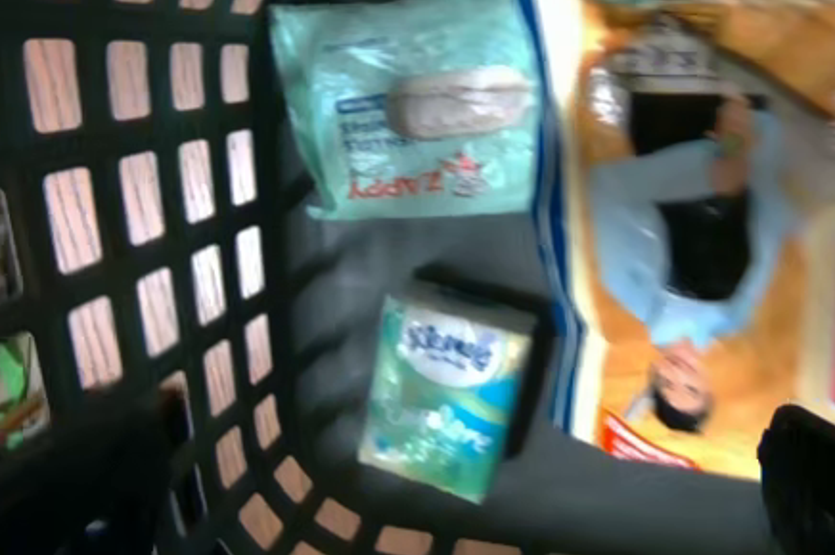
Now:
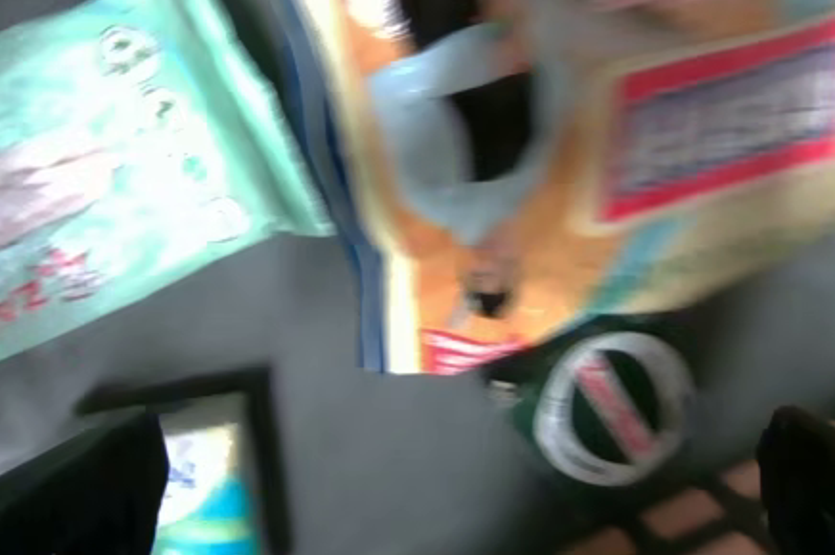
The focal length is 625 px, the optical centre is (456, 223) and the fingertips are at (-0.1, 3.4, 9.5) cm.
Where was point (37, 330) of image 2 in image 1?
[424, 206]
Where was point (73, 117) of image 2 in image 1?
[516, 59]
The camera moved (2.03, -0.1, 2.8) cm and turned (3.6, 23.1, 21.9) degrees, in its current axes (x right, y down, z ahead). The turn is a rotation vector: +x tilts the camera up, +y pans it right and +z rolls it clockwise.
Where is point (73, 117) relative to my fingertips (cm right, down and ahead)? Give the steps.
Match in image 1: (516, 59)
Lens distortion: small
Corrected for the turn = (516, 59) rotated by (-3.6, -23.1, -21.9) degrees = (202, 130)
Parallax in x = 202 − 73 = 129 px
Pixels from centre = 202 − 456 = -254 px
Depth = (focal length × move right − pixels from centre × move ahead) ÷ parallax = (625 × 2.03 − (-254) × 2.8) ÷ 129 = (1268.75 − (-711.2)) ÷ 129 = 1979.95 ÷ 129 = 15.3 cm
Right of the camera = (x − centre x) × depth ÷ focal length = (73 − 456) × 15.3 ÷ 625 = -9.4 cm
Down from the camera = (y − centre y) × depth ÷ focal length = (117 − 223) × 15.3 ÷ 625 = -2.6 cm
Offset = (right, down, depth) − fingertips = (-9.4, -2.6, 15.3) − (-0.1, 3.4, 9.5) = (-9.3, -6.0, 5.8) cm
Between the fingers? no
